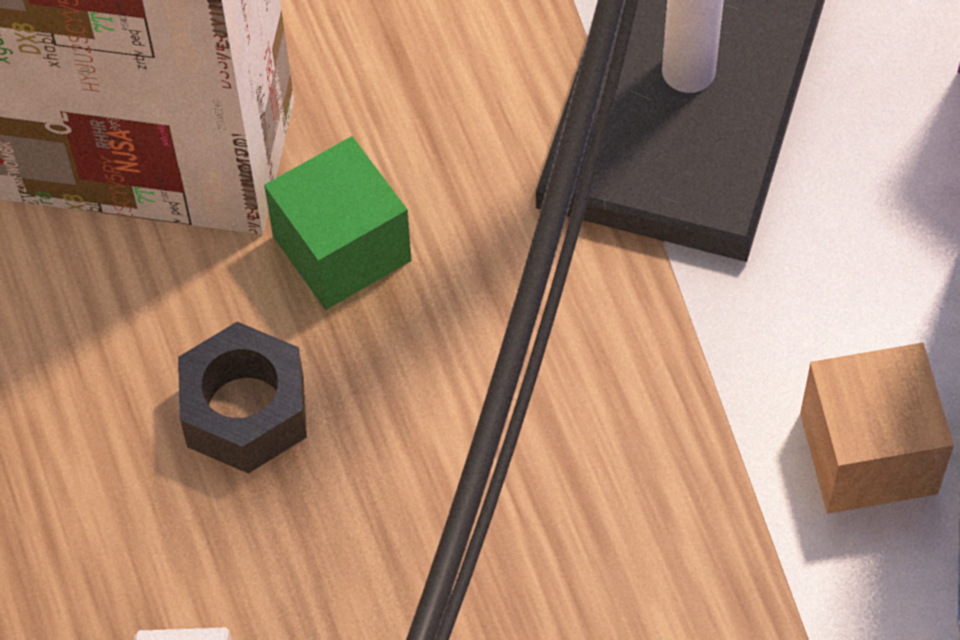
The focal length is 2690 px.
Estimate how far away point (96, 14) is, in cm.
79.2
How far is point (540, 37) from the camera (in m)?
0.930
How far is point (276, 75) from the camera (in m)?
0.879
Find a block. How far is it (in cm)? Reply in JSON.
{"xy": [339, 222], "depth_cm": 85.8}
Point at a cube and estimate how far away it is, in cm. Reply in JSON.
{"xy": [875, 427], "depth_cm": 81.7}
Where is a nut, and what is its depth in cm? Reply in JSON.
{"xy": [232, 364], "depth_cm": 86.0}
